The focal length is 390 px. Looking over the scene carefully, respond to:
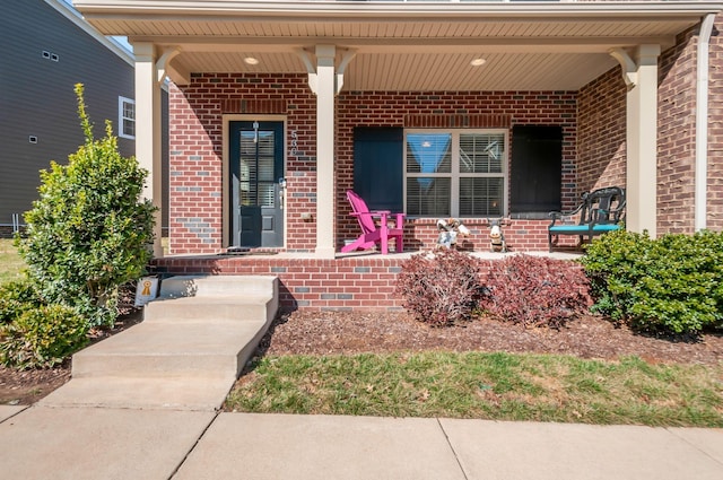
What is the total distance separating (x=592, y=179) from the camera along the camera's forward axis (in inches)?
249

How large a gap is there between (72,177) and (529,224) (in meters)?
6.41

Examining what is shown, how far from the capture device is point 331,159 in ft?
15.5

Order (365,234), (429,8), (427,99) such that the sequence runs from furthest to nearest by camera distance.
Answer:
(427,99)
(365,234)
(429,8)

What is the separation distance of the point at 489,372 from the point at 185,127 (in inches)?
223

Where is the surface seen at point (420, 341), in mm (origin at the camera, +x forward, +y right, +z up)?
(3619, 552, -945)

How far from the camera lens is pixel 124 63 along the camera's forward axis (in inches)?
527

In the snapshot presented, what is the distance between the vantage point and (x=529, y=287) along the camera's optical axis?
4047 millimetres

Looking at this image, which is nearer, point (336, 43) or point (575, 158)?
point (336, 43)

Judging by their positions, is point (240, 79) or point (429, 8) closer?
point (429, 8)

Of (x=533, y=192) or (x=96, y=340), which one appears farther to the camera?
(x=533, y=192)

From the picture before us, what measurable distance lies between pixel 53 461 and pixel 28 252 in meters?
2.36

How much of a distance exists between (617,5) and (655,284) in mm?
3176

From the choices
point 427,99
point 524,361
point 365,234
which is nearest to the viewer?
point 524,361

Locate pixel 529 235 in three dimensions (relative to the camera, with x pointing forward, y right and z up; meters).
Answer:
(6.73, 2.90, 0.08)

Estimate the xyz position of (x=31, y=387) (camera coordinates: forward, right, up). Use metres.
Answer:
(2.76, -2.34, -1.05)

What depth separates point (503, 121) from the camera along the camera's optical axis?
6.71m

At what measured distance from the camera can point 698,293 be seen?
359cm

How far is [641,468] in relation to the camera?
198 centimetres

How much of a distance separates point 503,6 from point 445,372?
407 cm

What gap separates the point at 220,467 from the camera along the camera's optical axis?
1935 millimetres

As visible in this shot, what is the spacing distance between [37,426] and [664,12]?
22.2 feet

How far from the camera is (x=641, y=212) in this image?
15.9 feet
